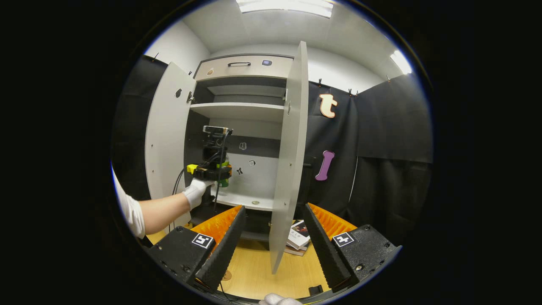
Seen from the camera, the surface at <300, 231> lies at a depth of 56.6 cm.
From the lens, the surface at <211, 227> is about 9.2 cm away.
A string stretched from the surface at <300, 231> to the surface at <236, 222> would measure 60.3 cm.
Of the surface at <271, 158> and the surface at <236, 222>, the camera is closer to the surface at <236, 222>.
